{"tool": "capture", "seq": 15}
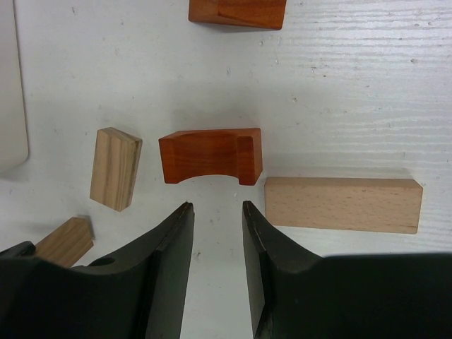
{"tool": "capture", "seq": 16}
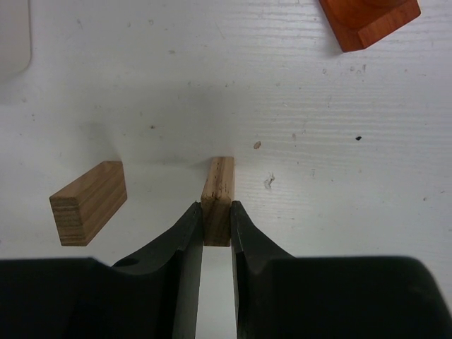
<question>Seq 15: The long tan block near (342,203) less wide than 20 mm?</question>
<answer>No.</answer>
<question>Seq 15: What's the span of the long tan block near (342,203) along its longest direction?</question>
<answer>90 mm.</answer>
